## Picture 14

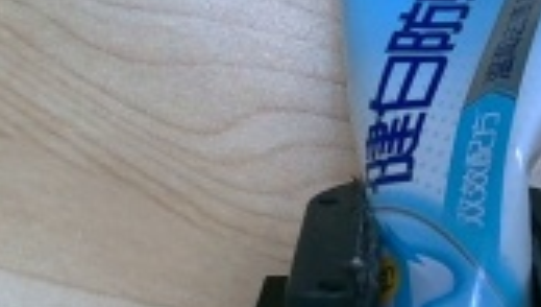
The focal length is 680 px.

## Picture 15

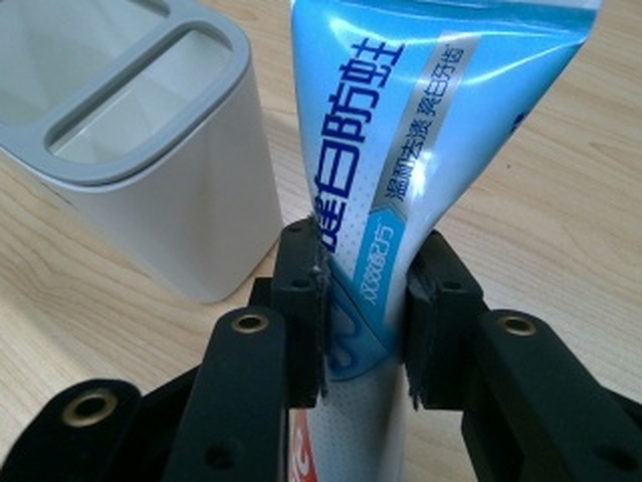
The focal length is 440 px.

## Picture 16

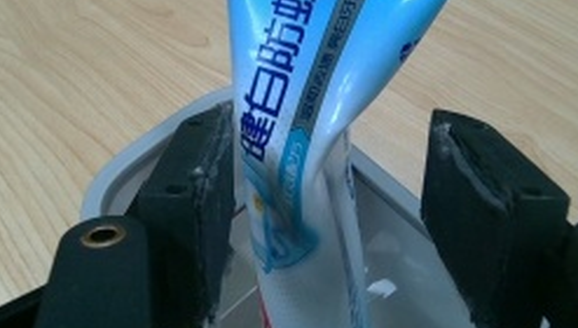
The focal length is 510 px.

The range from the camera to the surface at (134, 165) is 15.4 centimetres.
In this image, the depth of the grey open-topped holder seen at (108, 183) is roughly 14.9 centimetres.
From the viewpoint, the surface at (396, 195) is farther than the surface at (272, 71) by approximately 4.3 centimetres.
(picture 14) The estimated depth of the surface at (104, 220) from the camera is 12.6 centimetres.
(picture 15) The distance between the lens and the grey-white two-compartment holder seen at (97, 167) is 11.8 centimetres.
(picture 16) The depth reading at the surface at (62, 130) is 30.0 centimetres.
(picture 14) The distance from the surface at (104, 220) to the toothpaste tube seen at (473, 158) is 7.1 centimetres.
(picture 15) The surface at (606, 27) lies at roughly 29.4 centimetres from the camera.
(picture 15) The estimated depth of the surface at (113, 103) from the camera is 13.9 centimetres.
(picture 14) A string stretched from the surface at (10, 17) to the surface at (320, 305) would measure 9.1 centimetres.
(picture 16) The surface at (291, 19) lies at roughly 10.1 centimetres from the camera.
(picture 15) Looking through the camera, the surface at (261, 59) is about 29.7 centimetres away.
